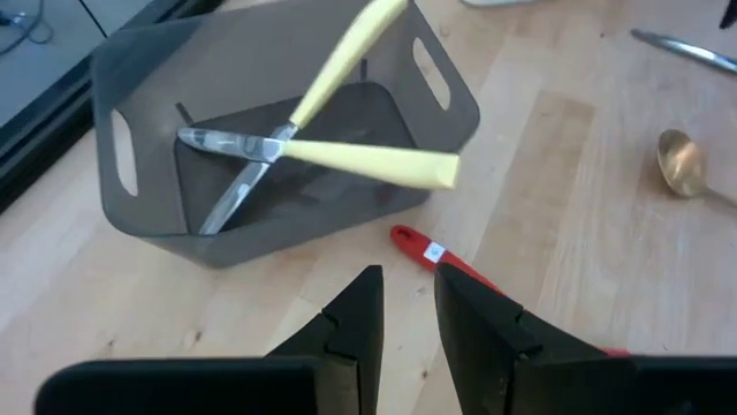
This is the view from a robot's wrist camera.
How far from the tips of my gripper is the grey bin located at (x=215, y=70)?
about 228 millimetres
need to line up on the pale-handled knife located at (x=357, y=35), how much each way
20 millimetres left, 80 millimetres up
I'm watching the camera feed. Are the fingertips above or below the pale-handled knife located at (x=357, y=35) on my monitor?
below
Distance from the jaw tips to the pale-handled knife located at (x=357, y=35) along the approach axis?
about 160 millimetres
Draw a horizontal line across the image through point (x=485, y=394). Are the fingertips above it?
yes
